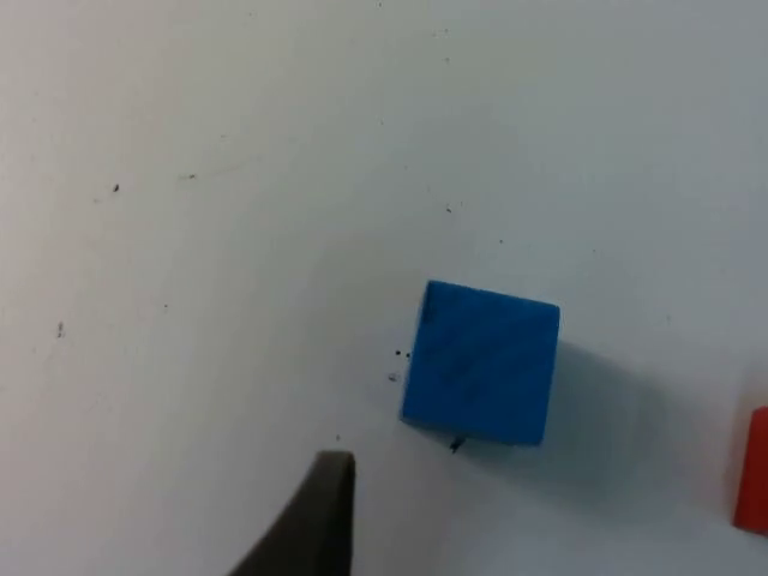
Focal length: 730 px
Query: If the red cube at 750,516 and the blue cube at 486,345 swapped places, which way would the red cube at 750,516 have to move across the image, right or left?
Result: left
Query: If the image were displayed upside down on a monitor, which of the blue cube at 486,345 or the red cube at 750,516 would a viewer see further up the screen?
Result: the red cube
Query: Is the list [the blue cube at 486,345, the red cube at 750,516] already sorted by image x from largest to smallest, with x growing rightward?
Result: no
